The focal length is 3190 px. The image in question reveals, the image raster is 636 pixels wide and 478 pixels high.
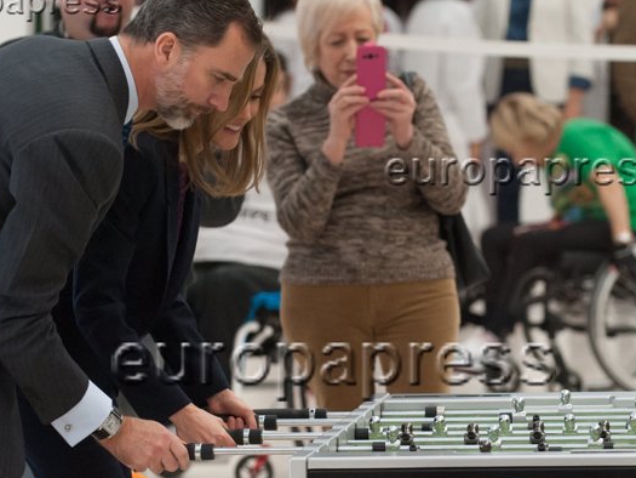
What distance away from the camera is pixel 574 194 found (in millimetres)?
10962

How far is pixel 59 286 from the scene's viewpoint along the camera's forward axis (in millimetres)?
4052

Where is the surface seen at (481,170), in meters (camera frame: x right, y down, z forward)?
(0.49, -0.21, 9.58)

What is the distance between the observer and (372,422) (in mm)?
4565

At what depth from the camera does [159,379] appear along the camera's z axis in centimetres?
494

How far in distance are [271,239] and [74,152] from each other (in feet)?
19.0

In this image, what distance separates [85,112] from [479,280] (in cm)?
277

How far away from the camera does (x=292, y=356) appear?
714cm

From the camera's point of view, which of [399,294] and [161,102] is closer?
[161,102]

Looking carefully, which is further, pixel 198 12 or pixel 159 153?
pixel 159 153

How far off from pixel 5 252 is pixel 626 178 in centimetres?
605

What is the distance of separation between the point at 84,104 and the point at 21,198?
16 cm

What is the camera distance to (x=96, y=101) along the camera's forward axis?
4.03 m

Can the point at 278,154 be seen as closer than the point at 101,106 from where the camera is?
No

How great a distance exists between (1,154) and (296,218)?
8.30 feet

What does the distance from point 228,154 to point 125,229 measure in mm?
357

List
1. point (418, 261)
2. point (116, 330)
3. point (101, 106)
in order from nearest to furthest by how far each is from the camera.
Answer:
point (101, 106)
point (116, 330)
point (418, 261)

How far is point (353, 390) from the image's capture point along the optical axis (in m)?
6.58

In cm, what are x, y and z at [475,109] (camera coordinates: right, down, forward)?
(62, -51, 1253)

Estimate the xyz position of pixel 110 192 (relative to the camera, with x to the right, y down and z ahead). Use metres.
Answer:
(-0.26, -0.06, 4.05)

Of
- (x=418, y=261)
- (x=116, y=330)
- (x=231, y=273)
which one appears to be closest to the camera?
(x=116, y=330)

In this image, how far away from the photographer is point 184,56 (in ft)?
14.0

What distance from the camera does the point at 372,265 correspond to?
6451 millimetres
